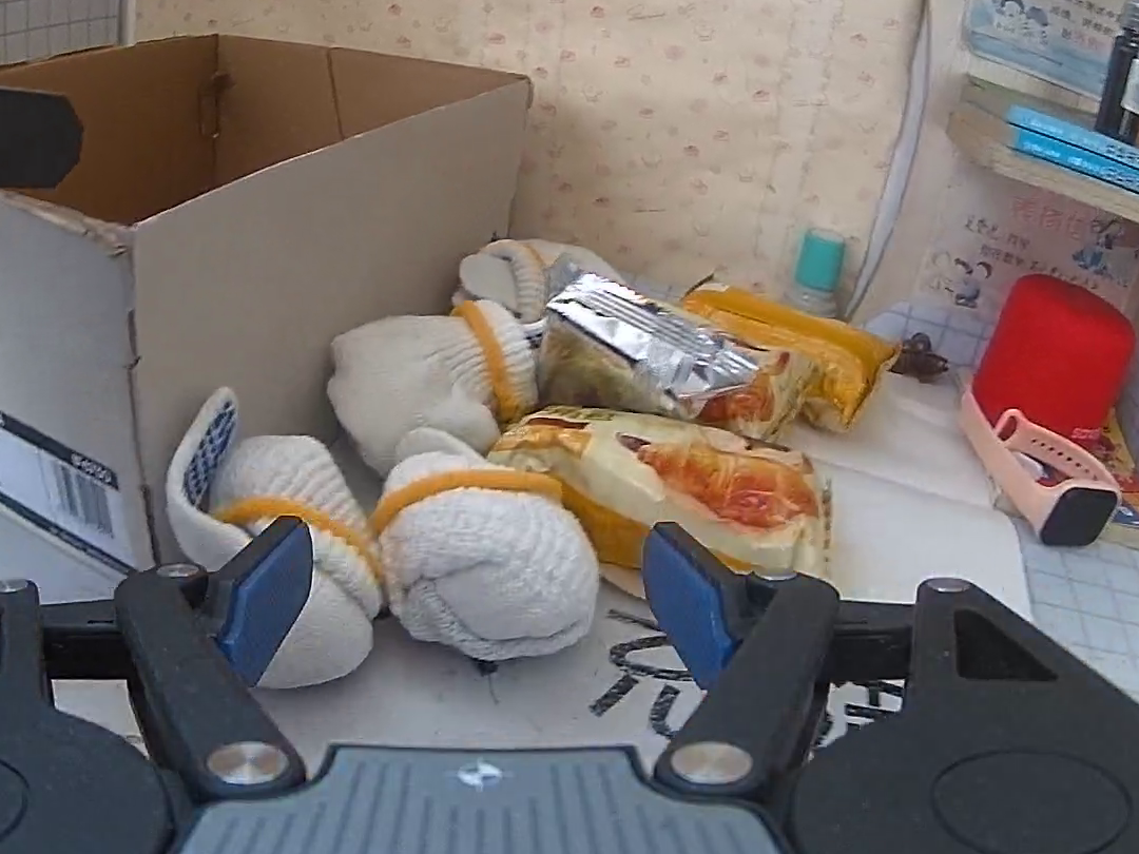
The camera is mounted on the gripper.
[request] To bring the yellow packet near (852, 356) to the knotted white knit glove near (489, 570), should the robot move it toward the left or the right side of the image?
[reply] left
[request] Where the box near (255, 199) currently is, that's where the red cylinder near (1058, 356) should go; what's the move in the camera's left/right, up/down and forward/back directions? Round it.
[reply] 33 cm left; 5 cm up; 9 cm back
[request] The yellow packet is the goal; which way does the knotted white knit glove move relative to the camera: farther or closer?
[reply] farther
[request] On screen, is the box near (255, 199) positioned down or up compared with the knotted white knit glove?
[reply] up
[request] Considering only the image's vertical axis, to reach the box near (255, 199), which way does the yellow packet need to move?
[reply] up
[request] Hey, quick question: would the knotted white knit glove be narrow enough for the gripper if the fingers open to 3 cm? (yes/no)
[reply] no
